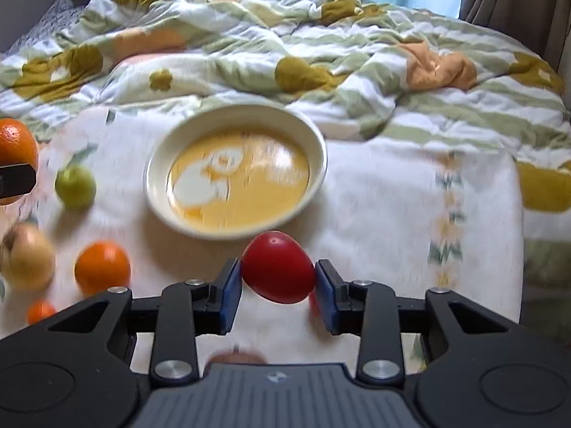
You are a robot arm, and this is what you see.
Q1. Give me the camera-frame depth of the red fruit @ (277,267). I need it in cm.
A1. 13.6 cm or so.

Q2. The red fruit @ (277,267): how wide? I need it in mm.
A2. My estimate is 32 mm.

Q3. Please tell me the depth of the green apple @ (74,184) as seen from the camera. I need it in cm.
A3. Roughly 36.2 cm.

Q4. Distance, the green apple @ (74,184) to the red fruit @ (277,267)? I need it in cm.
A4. They're about 32.5 cm apart.

